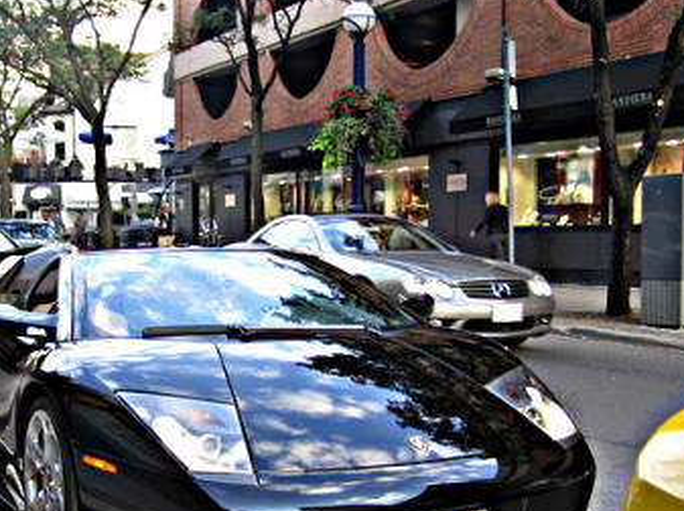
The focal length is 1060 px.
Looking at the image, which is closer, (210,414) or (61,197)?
(210,414)

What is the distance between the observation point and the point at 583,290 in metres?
20.5

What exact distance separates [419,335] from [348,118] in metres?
15.9

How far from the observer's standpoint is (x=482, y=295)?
10601 millimetres

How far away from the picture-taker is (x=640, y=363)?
10.8 m

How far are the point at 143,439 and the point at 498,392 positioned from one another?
57.2 inches

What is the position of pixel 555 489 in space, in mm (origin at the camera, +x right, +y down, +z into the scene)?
(757, 835, 3777)

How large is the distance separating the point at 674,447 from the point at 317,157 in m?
29.9

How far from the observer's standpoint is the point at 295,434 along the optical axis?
3.60 m

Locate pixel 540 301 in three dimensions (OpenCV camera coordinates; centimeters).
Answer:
(200, 47, 1088)

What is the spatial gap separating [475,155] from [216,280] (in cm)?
2080

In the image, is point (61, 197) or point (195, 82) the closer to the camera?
point (195, 82)

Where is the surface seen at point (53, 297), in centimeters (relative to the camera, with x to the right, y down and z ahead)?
(-137, 19, 494)

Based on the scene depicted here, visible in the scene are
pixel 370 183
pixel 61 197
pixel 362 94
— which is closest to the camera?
pixel 362 94

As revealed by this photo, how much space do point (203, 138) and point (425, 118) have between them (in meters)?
15.2

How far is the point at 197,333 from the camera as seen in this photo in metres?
4.42

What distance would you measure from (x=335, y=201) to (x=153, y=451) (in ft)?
91.8

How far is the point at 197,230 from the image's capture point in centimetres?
4054

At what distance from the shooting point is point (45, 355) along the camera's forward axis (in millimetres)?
4317

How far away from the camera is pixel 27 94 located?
7836 centimetres

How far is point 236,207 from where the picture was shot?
37.0 m

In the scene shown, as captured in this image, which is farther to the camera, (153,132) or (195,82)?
(153,132)

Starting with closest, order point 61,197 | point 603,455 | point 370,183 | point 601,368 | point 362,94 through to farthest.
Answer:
point 603,455 < point 601,368 < point 362,94 < point 370,183 < point 61,197
